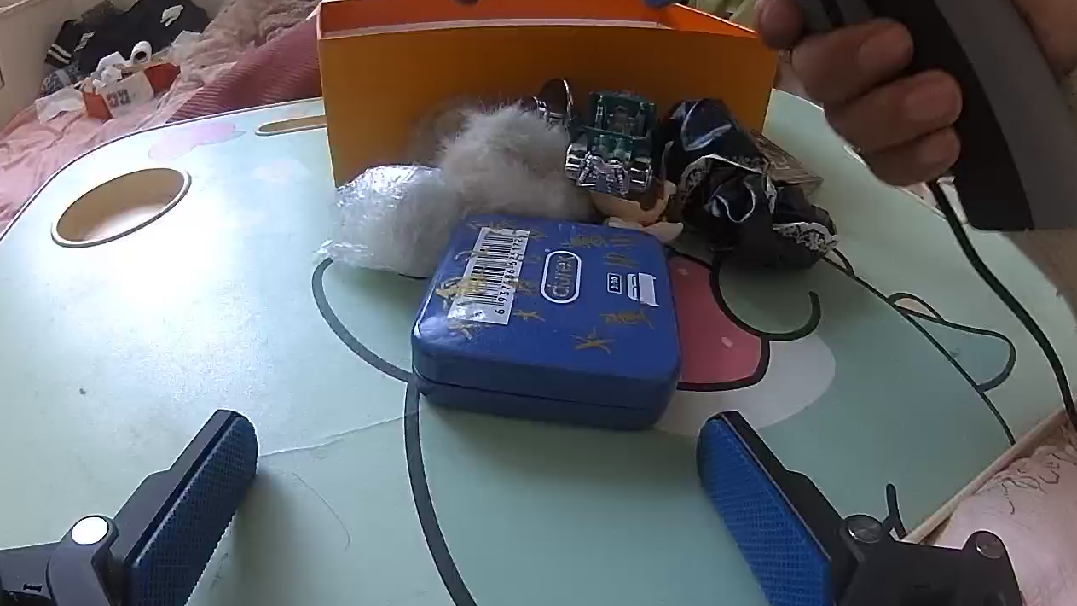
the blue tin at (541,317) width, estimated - 6.6 cm
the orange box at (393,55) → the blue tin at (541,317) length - 12.4 cm
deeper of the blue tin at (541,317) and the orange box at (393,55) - the orange box
